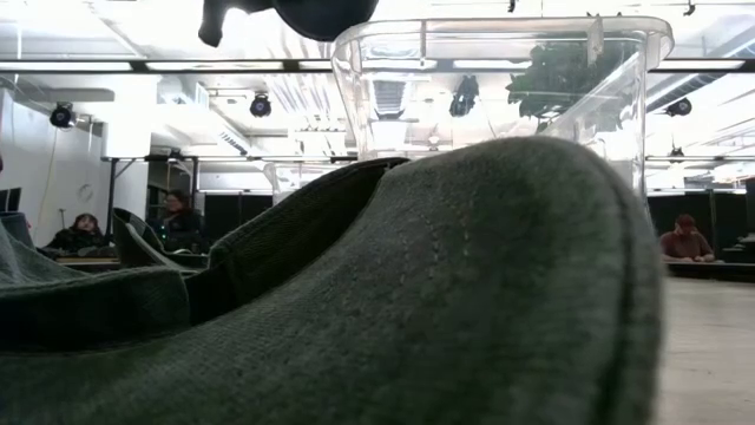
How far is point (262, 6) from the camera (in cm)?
48.0
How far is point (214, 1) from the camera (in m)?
0.48
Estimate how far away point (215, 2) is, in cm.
47.8
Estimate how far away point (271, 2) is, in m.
0.48
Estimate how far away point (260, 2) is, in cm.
47.2
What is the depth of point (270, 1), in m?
0.48
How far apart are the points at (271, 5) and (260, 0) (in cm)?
2.1
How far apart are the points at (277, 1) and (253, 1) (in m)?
0.04
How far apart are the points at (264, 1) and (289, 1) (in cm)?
3.9
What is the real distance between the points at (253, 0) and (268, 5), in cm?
2.6
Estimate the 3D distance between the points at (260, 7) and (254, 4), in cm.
1.2
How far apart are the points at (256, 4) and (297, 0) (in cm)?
6.2
